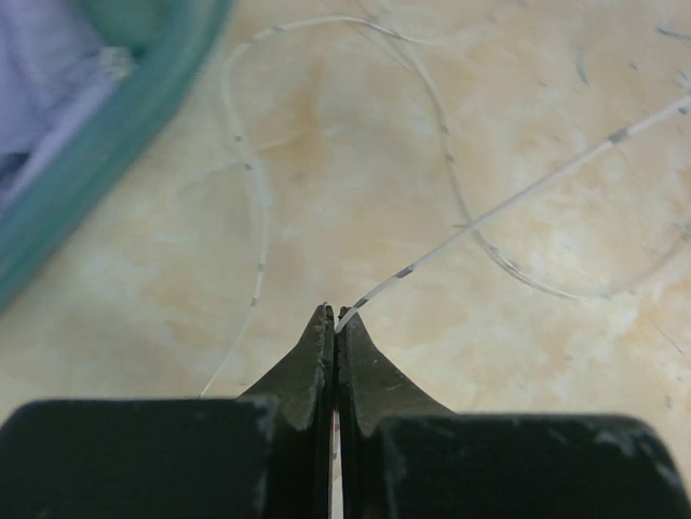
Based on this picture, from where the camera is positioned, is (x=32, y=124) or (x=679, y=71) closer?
(x=32, y=124)

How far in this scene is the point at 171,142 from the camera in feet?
0.721

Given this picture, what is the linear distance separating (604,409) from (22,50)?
29.7 centimetres

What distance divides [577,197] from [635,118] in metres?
0.052

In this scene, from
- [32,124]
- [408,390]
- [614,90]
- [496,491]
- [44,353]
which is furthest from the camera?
[614,90]

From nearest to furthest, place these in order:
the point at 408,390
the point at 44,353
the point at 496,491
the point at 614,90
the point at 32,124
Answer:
the point at 496,491 → the point at 408,390 → the point at 32,124 → the point at 44,353 → the point at 614,90

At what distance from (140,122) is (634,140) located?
23.3 cm

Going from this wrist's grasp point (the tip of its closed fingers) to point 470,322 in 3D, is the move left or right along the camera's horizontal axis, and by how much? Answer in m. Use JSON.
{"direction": "right", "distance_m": 0.064}

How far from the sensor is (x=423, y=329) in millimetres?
229

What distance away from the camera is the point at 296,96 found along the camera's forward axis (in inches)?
8.87

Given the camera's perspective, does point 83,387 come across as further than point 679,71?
No

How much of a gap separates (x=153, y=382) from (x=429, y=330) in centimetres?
13.4

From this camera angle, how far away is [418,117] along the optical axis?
9.06 inches

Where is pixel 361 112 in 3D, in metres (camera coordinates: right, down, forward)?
(0.007, -0.071, 0.228)

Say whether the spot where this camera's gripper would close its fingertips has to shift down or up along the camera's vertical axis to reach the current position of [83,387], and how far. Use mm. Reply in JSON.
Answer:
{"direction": "down", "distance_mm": 41}

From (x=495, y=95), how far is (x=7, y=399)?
0.276 meters

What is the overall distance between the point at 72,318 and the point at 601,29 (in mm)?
298

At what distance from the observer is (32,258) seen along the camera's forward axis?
14.7cm

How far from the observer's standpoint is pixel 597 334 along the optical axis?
0.236 meters

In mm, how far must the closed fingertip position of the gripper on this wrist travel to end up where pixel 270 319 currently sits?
81

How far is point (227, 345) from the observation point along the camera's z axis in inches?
8.69

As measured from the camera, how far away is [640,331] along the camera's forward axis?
238 mm

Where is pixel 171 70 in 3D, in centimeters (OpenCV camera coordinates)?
(-5.3, -5.7, 13.9)

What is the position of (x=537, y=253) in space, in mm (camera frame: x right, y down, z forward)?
(96, -3, 234)

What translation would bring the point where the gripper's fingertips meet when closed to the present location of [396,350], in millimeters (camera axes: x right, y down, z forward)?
(27, 25, 78)

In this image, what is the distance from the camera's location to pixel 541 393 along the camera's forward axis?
0.233 m
